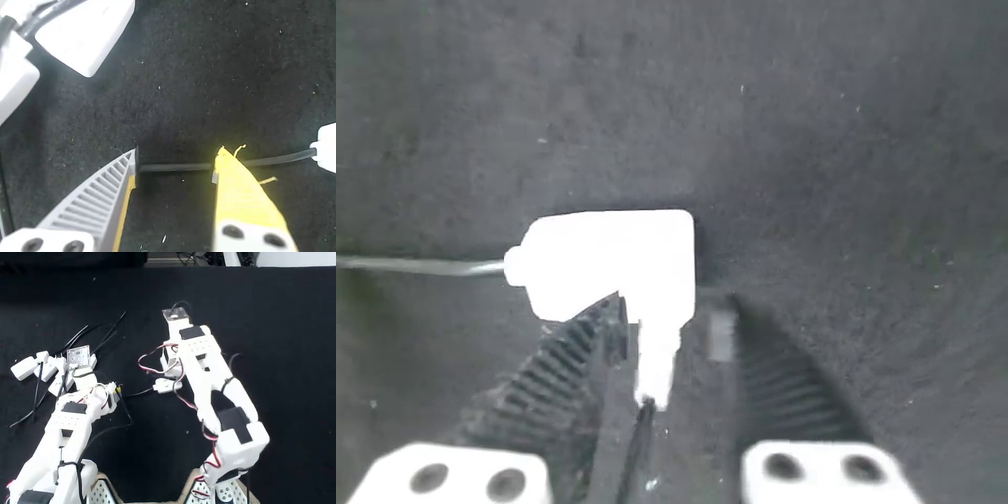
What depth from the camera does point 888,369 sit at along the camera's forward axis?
16.5cm

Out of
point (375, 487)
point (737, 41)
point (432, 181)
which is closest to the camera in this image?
point (375, 487)

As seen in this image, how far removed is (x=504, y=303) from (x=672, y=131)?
8.3cm

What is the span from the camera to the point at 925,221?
0.143 metres

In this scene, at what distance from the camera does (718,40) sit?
126 mm

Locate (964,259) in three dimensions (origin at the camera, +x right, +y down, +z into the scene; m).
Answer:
(0.092, 0.005, 0.148)

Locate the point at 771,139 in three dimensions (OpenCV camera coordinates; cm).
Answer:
(3.0, -3.0, 13.6)

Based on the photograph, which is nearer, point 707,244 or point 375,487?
point 375,487

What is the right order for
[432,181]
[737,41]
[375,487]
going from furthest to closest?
1. [432,181]
2. [737,41]
3. [375,487]

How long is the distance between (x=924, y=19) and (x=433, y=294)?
0.555 feet

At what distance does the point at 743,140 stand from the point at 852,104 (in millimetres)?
30

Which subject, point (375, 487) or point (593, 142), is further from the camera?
point (593, 142)

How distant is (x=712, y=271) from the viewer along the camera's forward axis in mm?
154

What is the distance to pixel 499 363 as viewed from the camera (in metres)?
0.175

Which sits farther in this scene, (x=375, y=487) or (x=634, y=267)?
(x=634, y=267)

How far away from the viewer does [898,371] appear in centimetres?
16.5

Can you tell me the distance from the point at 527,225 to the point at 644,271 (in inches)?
1.70

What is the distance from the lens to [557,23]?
0.127m

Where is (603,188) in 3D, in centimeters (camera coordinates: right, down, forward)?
(-1.9, -1.7, 14.5)

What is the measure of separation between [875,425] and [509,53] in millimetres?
174

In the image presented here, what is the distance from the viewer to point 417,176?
0.481ft

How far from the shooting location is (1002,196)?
139 mm

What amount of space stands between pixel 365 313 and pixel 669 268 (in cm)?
11.4
